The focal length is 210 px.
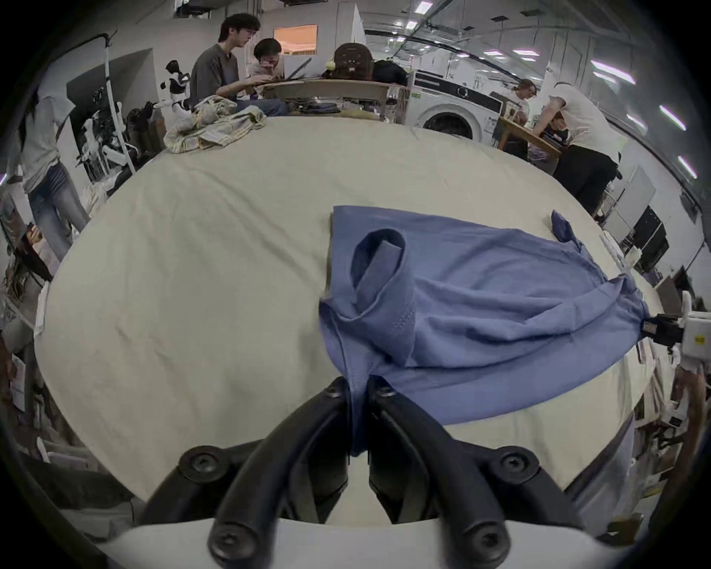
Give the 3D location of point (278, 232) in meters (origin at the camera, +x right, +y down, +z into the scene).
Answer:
(-0.092, -0.062, 0.236)

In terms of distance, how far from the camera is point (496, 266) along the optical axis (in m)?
0.22

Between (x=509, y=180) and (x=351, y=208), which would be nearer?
(x=351, y=208)

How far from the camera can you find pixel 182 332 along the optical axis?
155 millimetres

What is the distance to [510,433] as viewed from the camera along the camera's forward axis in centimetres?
12.1

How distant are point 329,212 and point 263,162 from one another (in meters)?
0.23

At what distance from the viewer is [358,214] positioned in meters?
0.25

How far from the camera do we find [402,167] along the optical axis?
0.38 m

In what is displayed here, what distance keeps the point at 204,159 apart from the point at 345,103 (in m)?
1.81

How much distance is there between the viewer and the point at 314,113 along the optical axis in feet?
4.33

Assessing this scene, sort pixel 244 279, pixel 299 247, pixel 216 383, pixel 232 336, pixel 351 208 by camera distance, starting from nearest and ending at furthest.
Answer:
pixel 216 383 < pixel 232 336 < pixel 244 279 < pixel 299 247 < pixel 351 208

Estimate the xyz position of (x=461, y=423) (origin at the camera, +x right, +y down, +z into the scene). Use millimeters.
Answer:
(84, 111, 132)

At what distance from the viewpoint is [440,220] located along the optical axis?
254 millimetres

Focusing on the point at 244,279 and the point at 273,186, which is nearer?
the point at 244,279

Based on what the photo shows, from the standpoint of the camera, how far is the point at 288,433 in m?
0.06

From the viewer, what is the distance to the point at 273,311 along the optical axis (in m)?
0.18

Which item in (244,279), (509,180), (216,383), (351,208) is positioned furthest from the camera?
(509,180)

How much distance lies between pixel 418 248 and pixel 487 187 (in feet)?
1.14

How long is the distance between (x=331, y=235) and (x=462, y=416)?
22.2cm

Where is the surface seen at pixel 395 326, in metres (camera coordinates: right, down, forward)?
(0.025, 0.026, 0.130)

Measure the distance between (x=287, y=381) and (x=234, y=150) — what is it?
55.1 cm

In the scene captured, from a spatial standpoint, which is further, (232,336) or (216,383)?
(232,336)

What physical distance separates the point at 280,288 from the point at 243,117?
68.6 cm
